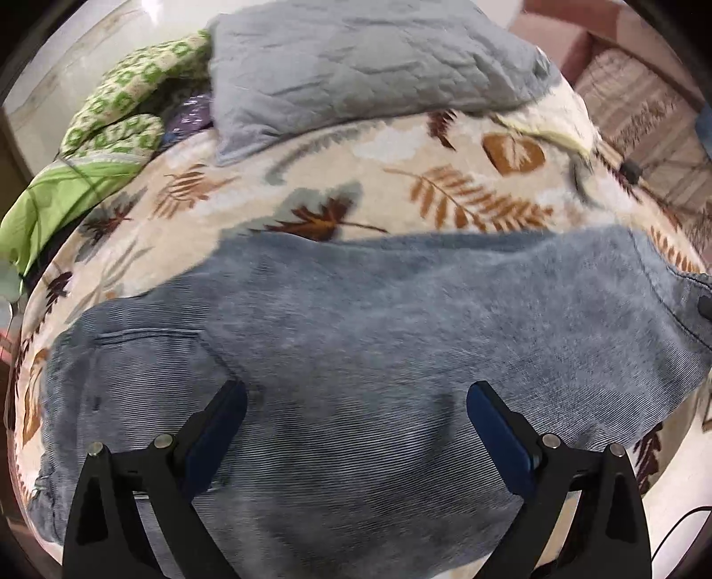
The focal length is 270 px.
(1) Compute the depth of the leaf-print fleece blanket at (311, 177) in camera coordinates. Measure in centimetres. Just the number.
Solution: 28.6
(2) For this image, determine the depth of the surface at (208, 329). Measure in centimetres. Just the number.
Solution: 15.8
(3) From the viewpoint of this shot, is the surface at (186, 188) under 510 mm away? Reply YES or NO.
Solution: YES
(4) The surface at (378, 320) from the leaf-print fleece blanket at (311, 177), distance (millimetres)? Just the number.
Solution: 212
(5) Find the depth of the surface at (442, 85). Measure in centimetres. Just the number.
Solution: 31.1
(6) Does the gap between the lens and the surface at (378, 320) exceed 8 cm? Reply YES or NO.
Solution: YES
